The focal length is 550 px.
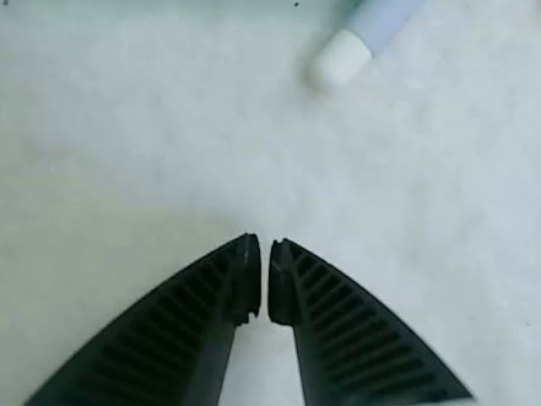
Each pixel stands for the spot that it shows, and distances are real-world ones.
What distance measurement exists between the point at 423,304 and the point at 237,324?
55 millimetres

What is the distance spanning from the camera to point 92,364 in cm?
9.4

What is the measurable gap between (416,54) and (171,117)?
0.225ft

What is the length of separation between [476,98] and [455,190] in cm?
2.6

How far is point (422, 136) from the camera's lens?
15.0 cm

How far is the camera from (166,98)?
14.8 centimetres

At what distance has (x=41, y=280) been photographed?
0.471 feet

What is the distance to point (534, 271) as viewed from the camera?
0.491 ft

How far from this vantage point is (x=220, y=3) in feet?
0.491

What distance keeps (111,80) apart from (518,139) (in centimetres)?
11.2

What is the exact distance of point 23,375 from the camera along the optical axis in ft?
0.466

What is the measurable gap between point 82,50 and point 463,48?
10.3cm

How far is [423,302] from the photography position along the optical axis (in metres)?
0.149

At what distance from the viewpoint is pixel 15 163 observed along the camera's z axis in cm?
14.6

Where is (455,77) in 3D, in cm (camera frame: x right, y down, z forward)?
(5.1, -3.5, 15.1)

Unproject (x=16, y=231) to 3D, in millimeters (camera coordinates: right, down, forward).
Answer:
(-65, 7, 145)

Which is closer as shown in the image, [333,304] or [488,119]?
[333,304]

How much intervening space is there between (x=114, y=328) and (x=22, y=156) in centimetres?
6.6

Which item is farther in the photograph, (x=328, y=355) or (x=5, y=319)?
(x=5, y=319)

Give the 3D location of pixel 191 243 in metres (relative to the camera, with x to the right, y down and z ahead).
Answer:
(-0.020, 0.010, 0.145)
